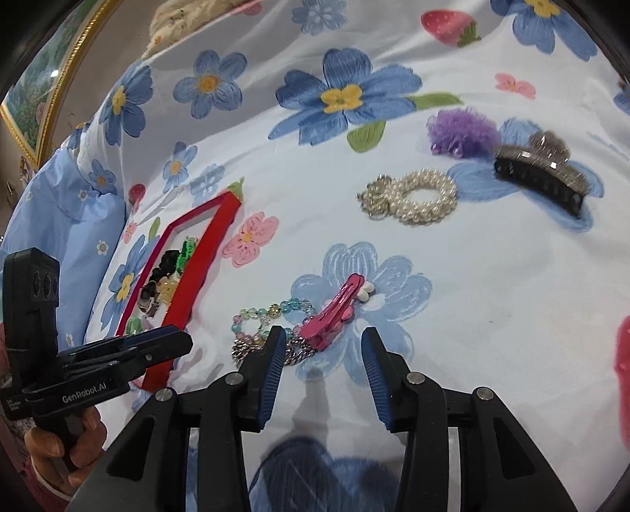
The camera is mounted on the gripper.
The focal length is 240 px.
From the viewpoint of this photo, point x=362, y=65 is 33 centimeters away.
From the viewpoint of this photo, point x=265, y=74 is 36 centimeters away.
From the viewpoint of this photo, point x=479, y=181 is 16 centimeters away.
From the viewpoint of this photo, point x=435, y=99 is 26 centimeters away.
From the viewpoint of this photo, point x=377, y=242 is 18 centimeters away.
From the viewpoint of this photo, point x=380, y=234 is 19 centimeters away.
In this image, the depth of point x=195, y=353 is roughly 21 centimeters.
